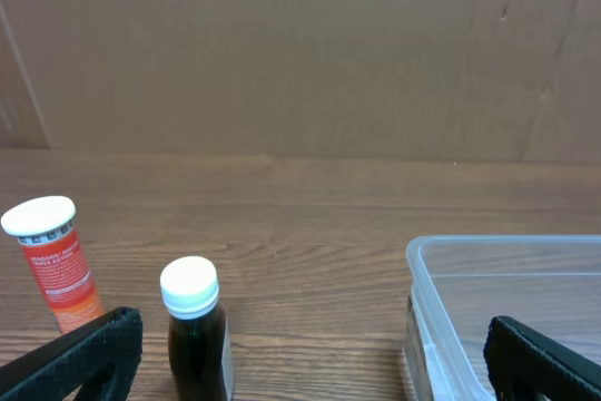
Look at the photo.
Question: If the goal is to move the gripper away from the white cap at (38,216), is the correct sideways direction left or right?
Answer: right

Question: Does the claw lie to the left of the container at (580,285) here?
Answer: yes

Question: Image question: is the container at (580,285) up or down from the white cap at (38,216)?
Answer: down

